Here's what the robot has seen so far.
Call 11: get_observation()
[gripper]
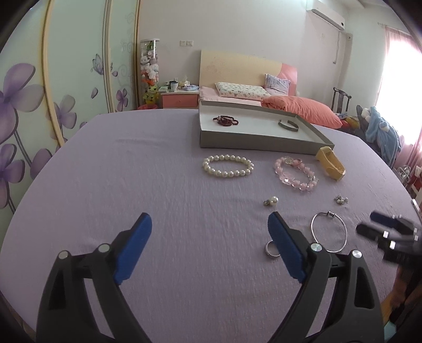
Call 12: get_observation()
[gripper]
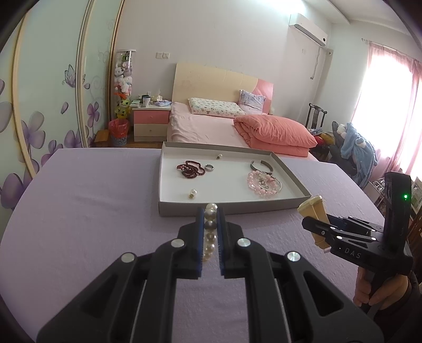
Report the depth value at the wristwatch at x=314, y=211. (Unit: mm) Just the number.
178
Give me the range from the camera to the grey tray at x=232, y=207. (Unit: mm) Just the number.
270
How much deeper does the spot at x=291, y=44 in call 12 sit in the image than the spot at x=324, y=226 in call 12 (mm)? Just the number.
1631
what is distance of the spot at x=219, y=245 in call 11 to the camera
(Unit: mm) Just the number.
157
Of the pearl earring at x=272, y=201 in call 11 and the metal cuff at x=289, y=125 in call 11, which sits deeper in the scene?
metal cuff
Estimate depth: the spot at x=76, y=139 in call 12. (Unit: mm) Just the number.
1045
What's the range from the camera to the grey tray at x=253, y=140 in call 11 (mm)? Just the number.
289
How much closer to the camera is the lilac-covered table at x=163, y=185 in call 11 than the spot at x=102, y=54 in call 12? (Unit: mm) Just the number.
889
